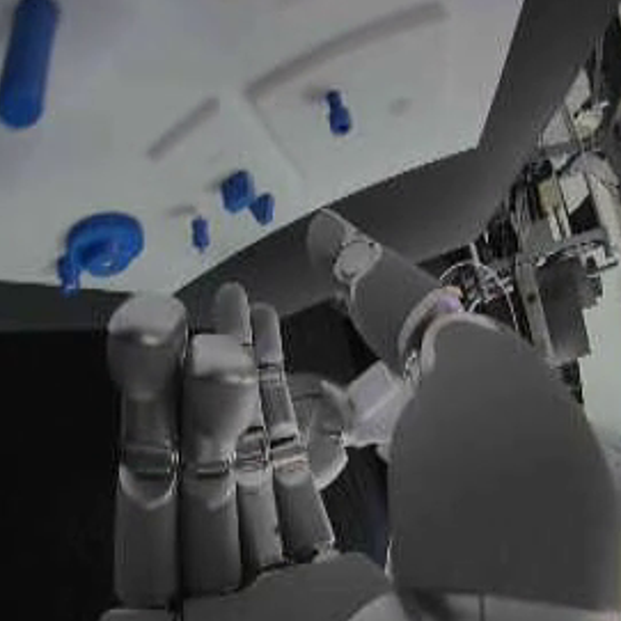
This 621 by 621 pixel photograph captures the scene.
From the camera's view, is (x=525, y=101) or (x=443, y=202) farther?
(x=443, y=202)

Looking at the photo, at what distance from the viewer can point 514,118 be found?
23.6 centimetres

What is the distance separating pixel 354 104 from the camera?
0.615 feet

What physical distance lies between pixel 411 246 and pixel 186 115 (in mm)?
485

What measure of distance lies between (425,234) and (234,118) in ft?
1.394

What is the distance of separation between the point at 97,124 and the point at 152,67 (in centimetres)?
4.1

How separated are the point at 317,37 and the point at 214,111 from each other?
0.213 feet

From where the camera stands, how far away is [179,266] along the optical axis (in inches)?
13.25

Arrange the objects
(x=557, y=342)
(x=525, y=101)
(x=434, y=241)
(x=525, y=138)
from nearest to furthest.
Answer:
(x=525, y=101) < (x=525, y=138) < (x=434, y=241) < (x=557, y=342)

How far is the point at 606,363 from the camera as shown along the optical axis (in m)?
2.411

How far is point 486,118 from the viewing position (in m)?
0.234

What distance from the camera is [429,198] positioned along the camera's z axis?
1.243 ft

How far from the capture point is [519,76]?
18.5 cm

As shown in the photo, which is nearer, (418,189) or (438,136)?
(438,136)

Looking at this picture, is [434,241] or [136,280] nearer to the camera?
[136,280]

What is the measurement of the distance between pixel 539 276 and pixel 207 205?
54.09 inches

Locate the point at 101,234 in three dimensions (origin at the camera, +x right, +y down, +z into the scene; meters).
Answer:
(-0.153, -0.050, 0.201)

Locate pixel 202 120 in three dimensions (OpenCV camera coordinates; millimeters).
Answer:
(-63, -90, 167)

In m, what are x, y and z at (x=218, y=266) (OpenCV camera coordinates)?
(-0.116, -0.046, 0.388)

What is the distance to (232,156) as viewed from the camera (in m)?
0.205

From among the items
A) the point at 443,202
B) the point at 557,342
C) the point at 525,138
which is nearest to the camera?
the point at 525,138

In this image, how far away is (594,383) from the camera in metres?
2.492

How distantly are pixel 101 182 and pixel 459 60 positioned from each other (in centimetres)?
23.4
